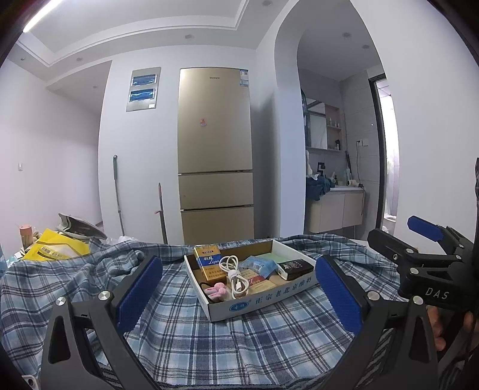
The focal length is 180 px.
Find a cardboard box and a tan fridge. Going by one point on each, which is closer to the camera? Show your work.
Cardboard box: at (220, 310), depth ≈ 23.3 cm
Tan fridge: at (215, 163), depth ≈ 122.6 cm
Comparison: 23.3 < 122.6
Closer: cardboard box
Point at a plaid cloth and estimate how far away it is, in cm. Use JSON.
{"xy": [288, 343], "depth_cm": 18.8}
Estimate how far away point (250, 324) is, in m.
0.233
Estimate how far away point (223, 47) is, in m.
1.522
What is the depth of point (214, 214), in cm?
127.5
